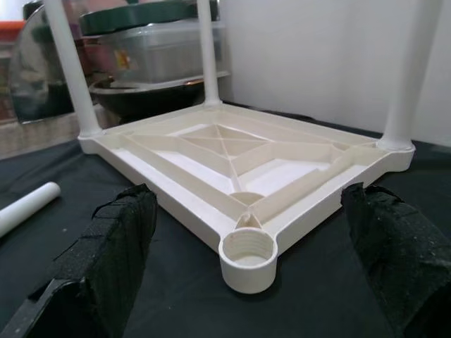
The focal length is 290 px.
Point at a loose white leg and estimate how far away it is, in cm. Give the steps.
Position in the image: (28, 208)
Edge pixels: (20, 199), (32, 215)
Size in pixels = √((32 − 20)² + (215 − 199)²) = 20 px
True size ≈ 2.9 cm
Distance from the camera = focal length × true size / size in pixels = 290 × 2.9 / 20 = 42.0 cm
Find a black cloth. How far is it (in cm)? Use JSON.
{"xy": [317, 295], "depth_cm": 26.9}
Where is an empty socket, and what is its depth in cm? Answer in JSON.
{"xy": [246, 258], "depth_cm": 28.9}
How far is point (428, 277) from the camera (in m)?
0.061
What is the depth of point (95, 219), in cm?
7.5
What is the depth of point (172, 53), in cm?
78.8
